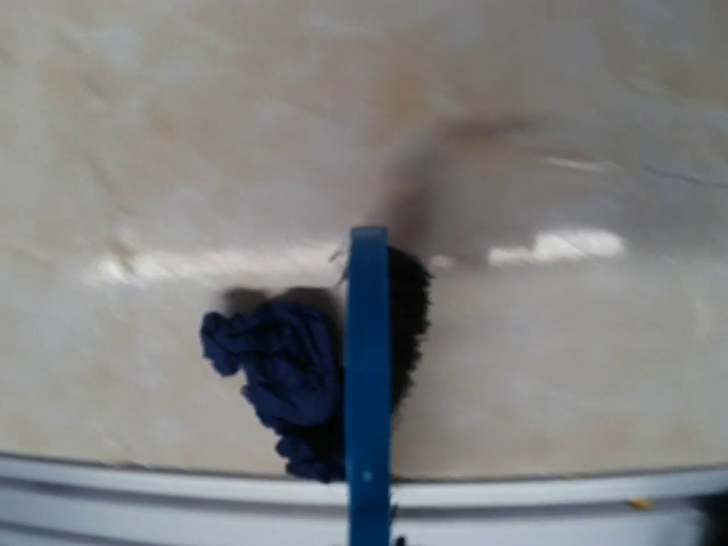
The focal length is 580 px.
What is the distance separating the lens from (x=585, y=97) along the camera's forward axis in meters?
0.140

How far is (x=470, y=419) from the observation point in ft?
0.595

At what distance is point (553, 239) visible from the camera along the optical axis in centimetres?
15.5

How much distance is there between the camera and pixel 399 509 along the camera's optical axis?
200 millimetres

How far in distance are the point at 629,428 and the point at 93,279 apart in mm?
182

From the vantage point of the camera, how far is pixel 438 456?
18.8 cm

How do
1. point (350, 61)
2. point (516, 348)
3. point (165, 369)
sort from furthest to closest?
1. point (165, 369)
2. point (516, 348)
3. point (350, 61)

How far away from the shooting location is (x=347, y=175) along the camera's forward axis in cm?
15.7

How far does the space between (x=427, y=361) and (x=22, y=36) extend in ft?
0.522

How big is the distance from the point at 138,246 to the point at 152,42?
2.45 inches

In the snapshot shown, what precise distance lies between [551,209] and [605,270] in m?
0.024

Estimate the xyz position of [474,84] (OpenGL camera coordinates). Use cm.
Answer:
(3.0, 4.8, -14.3)

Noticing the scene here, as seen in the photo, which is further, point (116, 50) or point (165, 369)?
point (165, 369)

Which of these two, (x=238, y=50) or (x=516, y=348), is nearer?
(x=238, y=50)

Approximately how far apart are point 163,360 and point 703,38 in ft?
0.619

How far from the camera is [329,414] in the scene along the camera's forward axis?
169 millimetres

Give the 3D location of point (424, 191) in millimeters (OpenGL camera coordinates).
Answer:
(18, 22, -156)

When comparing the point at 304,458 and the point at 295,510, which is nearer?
the point at 304,458

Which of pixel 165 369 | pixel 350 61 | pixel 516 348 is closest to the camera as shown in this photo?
pixel 350 61

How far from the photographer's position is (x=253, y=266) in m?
0.172

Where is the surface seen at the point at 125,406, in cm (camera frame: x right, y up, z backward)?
(-8.5, -4.9, -20.1)

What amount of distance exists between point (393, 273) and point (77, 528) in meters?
0.192

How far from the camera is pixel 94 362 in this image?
7.71 inches
